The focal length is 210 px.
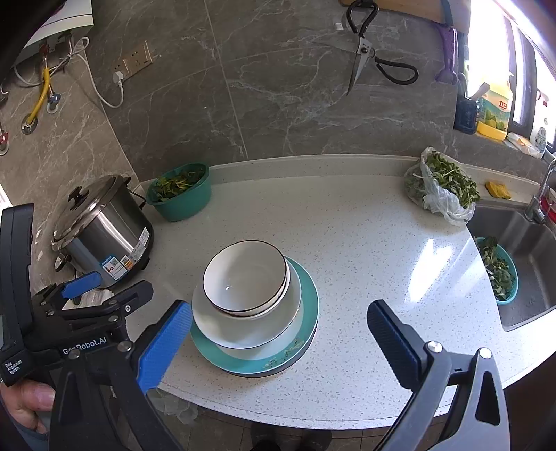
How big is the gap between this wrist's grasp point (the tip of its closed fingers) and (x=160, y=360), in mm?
80

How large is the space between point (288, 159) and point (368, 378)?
51.8 cm

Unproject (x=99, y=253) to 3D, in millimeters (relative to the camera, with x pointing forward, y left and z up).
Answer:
(316, 358, -32)

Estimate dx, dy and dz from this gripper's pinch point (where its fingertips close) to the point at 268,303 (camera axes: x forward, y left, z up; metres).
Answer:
(0.110, 0.012, -0.040)

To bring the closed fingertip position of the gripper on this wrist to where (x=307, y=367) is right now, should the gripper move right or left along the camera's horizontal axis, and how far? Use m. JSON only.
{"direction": "right", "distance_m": 0.040}

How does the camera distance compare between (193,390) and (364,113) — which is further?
(364,113)

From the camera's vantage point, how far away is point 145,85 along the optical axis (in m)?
0.377

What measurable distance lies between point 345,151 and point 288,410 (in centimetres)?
56.7

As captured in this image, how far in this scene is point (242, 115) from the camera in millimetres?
457

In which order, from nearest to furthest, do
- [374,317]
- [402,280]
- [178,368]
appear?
[374,317] < [178,368] < [402,280]

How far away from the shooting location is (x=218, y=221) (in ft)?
1.627

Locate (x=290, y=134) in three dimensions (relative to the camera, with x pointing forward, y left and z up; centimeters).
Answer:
(49.2, -3.0, 25.9)

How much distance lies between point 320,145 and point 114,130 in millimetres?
658

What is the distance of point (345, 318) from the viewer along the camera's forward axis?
0.301m

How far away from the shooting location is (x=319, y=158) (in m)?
0.523

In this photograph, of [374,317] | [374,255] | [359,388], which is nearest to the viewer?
[374,317]

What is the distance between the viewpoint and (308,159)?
0.529 metres

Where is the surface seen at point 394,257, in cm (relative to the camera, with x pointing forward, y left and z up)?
(35.9, -22.0, -3.7)

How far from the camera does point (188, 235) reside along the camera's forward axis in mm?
485

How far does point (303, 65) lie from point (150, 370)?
1.728 feet

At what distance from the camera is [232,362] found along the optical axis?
244 millimetres

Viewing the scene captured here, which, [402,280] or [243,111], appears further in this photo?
[243,111]

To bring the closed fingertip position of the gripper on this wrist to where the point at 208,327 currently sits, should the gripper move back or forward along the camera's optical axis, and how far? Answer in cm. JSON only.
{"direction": "forward", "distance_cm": 11.4}

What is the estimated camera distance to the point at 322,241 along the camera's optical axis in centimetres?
41.1

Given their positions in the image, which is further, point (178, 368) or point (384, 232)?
point (384, 232)

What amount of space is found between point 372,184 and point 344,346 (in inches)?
16.28

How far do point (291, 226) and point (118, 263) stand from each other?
38.8 cm
